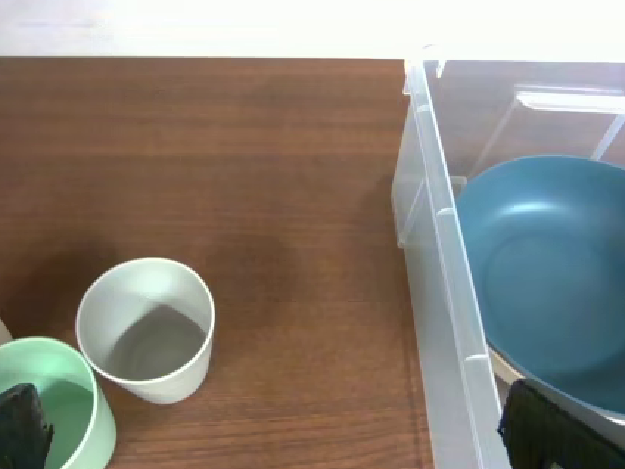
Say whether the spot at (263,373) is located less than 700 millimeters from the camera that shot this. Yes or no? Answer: Yes
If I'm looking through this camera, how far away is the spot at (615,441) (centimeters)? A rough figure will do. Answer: Roughly 7 centimeters
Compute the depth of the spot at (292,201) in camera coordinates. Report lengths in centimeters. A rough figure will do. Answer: Roughly 43 centimeters
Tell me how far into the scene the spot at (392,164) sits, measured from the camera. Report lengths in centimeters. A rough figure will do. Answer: Roughly 47 centimeters
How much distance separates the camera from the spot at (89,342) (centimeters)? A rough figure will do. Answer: Roughly 27 centimeters
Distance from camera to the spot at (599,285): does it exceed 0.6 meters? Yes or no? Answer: No
